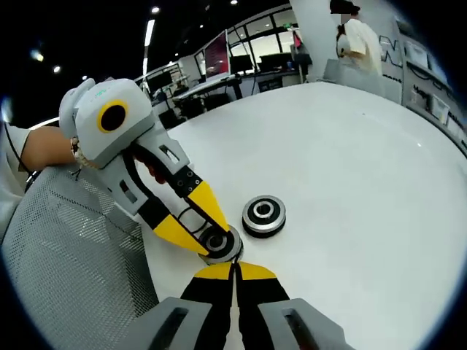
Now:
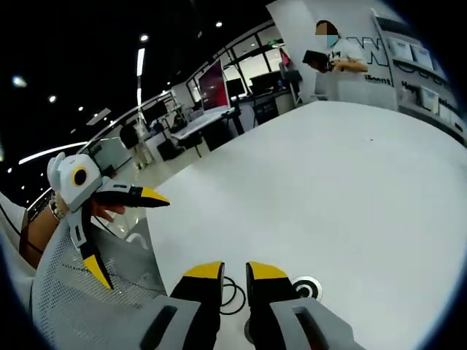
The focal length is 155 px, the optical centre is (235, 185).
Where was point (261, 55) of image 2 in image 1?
[274, 36]
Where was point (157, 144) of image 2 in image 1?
[159, 113]
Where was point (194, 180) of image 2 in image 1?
[187, 132]
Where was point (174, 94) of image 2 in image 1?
[181, 65]
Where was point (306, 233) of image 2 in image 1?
[280, 171]
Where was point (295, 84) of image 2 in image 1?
[304, 66]
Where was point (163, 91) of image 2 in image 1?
[170, 62]
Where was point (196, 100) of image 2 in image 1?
[203, 72]
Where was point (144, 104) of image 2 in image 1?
[150, 74]
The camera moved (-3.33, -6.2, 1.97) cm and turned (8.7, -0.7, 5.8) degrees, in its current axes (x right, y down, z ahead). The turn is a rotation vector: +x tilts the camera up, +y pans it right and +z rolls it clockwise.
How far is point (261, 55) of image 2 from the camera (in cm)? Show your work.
Match in image 1: (274, 36)
Lens distortion: too large to triangulate
Depth by eye ≈ 252.7 cm
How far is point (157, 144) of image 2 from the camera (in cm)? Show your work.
Match in image 1: (159, 113)
Lens distortion: too large to triangulate
Depth by eye ≈ 329.0 cm
